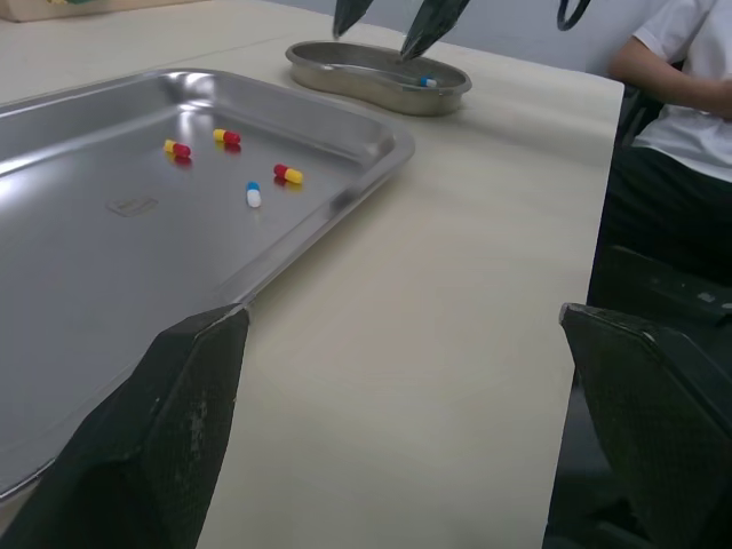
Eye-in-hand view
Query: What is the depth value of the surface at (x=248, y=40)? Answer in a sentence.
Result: The distance from the camera to the surface at (x=248, y=40) comes out to 525 millimetres.
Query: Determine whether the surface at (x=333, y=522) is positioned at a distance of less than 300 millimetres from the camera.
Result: yep
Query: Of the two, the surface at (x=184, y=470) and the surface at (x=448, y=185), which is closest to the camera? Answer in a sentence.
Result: Of the surface at (x=184, y=470) and the surface at (x=448, y=185), the lower depth value goes to the surface at (x=184, y=470).
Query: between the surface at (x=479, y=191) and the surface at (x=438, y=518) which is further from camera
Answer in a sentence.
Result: Between the surface at (x=438, y=518) and the surface at (x=479, y=191), the one that lies farther from the camera is the surface at (x=479, y=191).
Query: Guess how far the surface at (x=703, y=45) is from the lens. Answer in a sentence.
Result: The image puts the surface at (x=703, y=45) at a depth of 1005 millimetres.
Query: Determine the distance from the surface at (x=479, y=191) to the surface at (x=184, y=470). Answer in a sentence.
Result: The surface at (x=184, y=470) lies at a distance from the surface at (x=479, y=191) of about 259 millimetres.
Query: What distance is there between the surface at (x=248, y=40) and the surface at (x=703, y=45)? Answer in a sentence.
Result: The distance of the surface at (x=248, y=40) from the surface at (x=703, y=45) is about 1042 millimetres.
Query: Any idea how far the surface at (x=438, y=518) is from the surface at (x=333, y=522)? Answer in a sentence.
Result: From the surface at (x=438, y=518) to the surface at (x=333, y=522) it is 30 millimetres.
